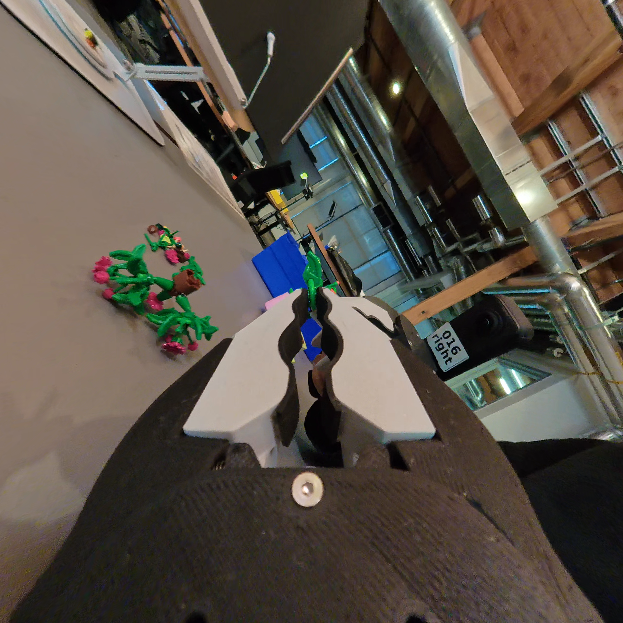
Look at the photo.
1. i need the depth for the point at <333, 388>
7.5 centimetres
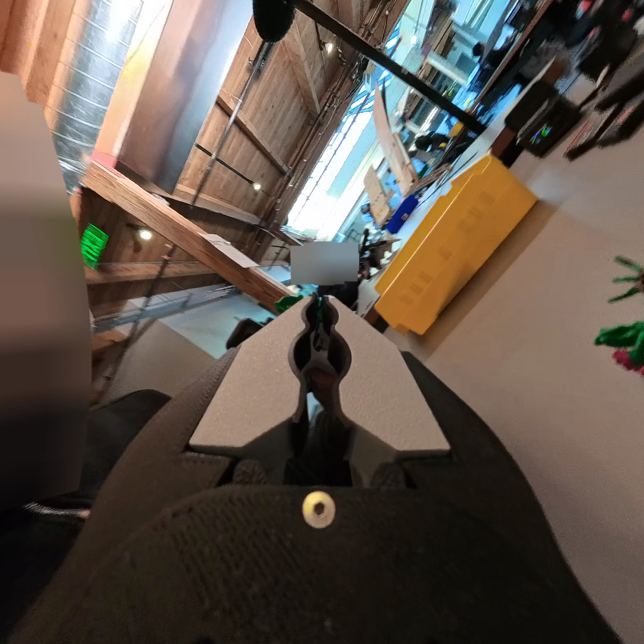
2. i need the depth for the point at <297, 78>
458.9 centimetres
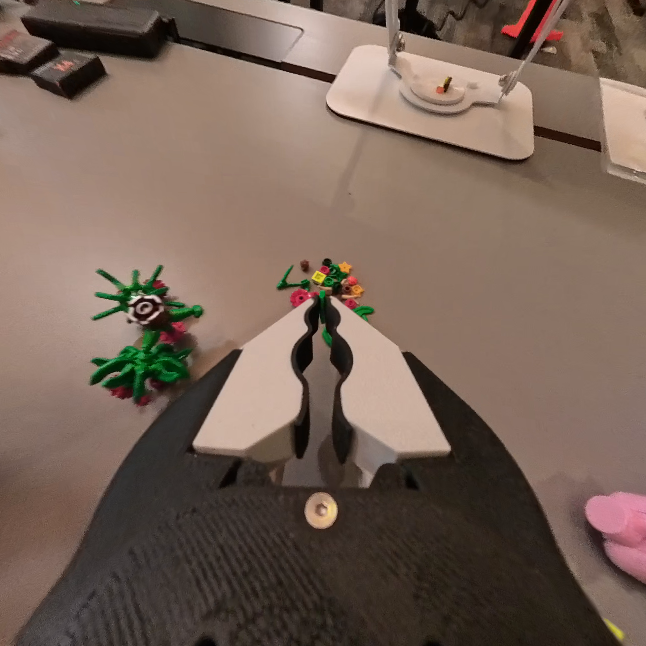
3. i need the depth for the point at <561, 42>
200.9 centimetres
